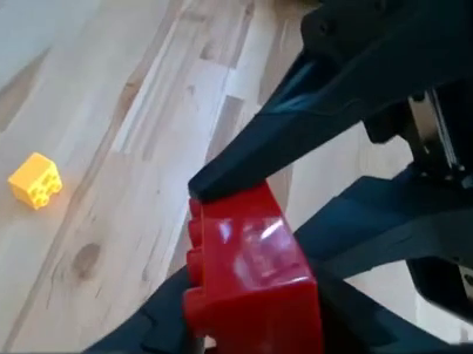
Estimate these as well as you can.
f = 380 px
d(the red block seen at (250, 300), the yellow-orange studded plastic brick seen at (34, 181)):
0.269 metres.
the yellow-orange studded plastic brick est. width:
0.039 metres.
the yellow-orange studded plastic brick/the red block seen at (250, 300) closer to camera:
The red block.
